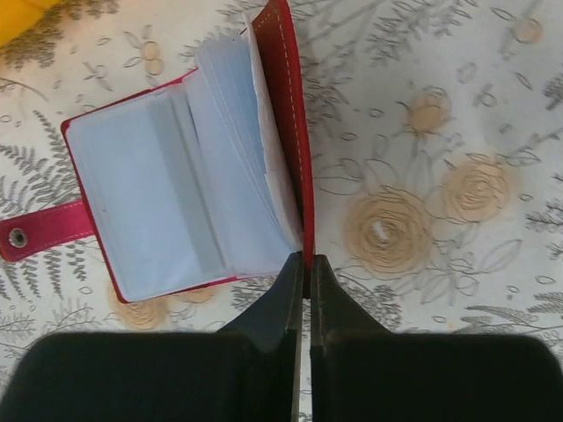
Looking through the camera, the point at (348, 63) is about six inches away.
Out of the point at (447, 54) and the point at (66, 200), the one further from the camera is the point at (66, 200).
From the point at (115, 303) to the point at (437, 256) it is seven inches.
